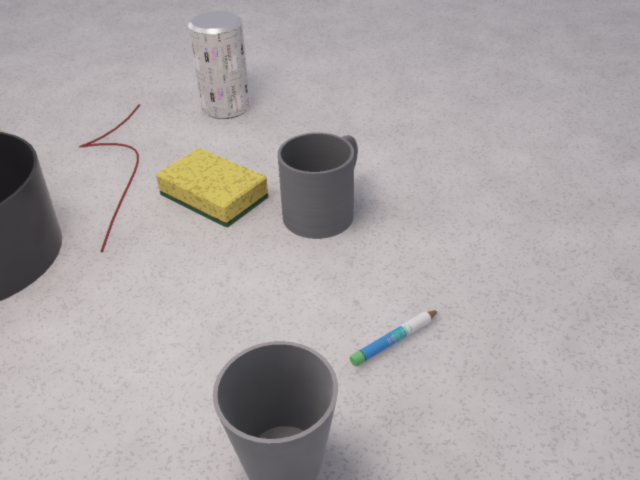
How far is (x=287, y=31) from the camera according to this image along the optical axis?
1090 millimetres

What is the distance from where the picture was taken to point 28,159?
67.0cm

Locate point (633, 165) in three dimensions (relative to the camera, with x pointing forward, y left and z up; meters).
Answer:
(0.763, -0.361, 0.086)

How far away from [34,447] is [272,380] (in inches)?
7.46

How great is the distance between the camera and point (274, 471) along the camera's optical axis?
43.1cm

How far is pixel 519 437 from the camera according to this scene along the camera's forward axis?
49.3 cm

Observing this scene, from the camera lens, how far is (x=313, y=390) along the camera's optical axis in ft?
1.538

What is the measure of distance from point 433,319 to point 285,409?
16.7 centimetres

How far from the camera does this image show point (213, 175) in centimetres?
71.8

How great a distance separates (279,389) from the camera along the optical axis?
0.481 m

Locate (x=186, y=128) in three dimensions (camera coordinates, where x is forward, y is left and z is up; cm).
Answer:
(85.5, 17.2, 14.4)

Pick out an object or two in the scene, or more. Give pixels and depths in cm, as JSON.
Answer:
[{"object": "mug", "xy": [317, 192], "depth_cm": 63.9}, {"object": "cup", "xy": [277, 409], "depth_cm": 49.1}]

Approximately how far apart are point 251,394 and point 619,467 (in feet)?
0.877

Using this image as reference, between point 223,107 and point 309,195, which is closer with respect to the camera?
point 309,195

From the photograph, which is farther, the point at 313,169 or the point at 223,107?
the point at 223,107

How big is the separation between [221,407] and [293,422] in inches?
3.33

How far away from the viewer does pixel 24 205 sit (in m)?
0.600
